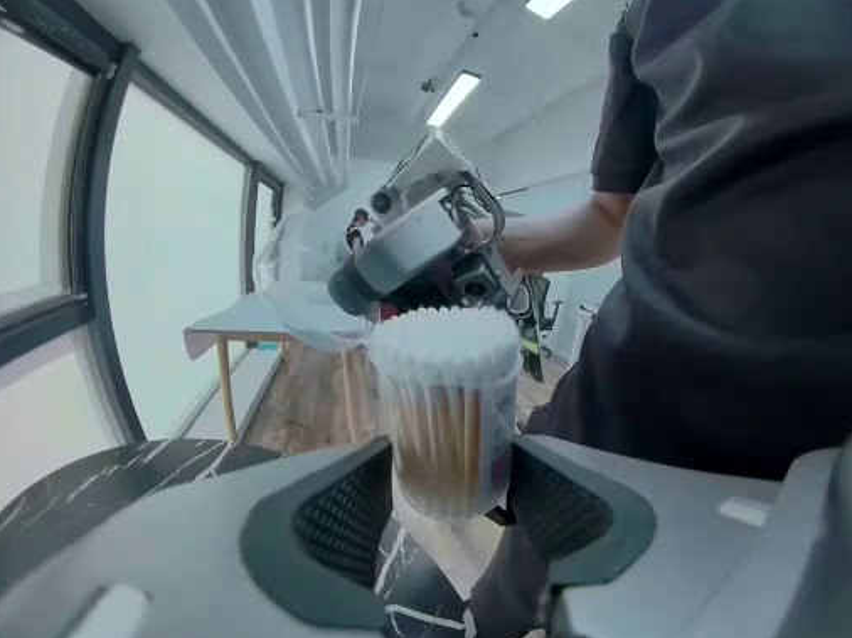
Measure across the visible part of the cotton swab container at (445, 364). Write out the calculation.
Actual size ≈ 4.3 cm
Edge pixels: (383, 418), (514, 408)
Size in pixels = √((514 − 383)² + (418 − 408)²) = 131 px
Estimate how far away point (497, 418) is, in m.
0.075
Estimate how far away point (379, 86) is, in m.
2.623
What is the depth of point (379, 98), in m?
2.915
